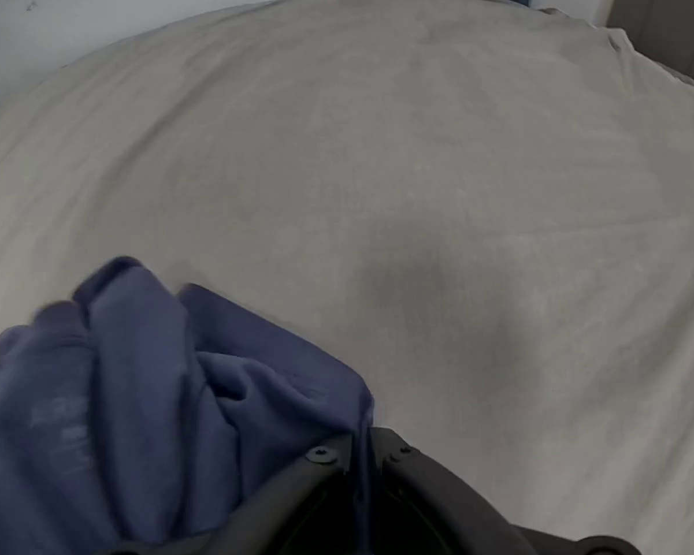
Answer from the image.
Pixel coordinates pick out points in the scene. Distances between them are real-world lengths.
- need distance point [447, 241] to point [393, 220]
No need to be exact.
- 3 centimetres.
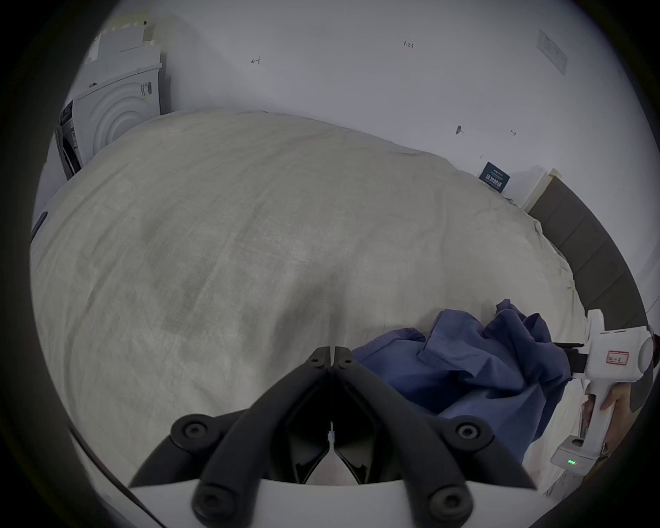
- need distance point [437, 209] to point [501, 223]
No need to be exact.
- 31 centimetres.
